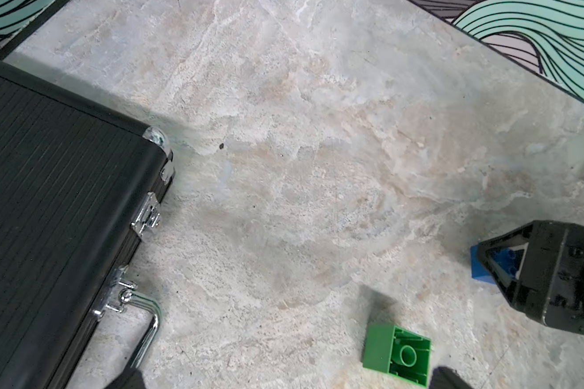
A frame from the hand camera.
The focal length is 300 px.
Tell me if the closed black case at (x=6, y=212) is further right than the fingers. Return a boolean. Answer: false
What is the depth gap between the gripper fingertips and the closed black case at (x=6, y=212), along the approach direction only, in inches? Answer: 3.5
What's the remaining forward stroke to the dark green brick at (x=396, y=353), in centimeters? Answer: 9.0
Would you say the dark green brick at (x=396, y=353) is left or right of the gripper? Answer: right
